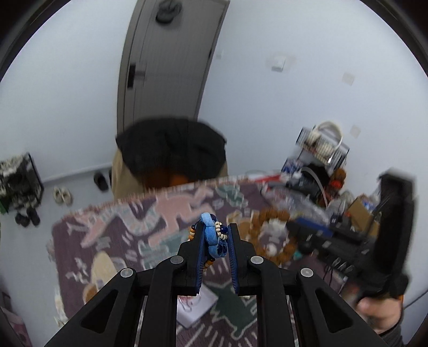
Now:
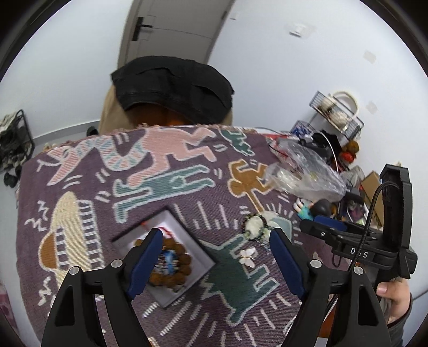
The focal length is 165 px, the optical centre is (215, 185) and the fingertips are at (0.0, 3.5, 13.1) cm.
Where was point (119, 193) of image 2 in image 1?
[143, 252]
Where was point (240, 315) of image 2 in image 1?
[241, 331]
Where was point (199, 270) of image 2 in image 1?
[208, 302]
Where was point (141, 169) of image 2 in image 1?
[157, 231]
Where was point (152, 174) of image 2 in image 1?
[166, 234]
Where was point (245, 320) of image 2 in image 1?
[246, 335]
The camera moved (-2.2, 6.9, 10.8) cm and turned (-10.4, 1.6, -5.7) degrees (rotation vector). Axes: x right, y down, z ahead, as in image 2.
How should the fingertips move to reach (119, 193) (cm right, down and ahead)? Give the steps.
In image 1: (143, 252)
Lens distortion: too large to triangulate
Depth ≈ 27.8 cm
Right of the camera ≈ -18.4 cm
Down from the camera ≈ 1.5 cm
From the fingertips = (right, down, depth) - fingertips = (-18.4, 1.5, 27.8) - (0.0, 3.5, 13.1) = (-18.4, -2.0, 14.7) cm
Between the fingers? no
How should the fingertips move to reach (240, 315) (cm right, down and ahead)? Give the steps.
In image 1: (241, 331)
Lens distortion: too large to triangulate
Depth ≈ 20.9 cm
Right of the camera ≈ 4.1 cm
Down from the camera ≈ 21.5 cm
From the fingertips = (right, down, depth) - fingertips = (4.1, 21.5, 20.9) - (0.0, 3.5, 13.1) = (4.1, 18.0, 7.8) cm
Between the fingers? no
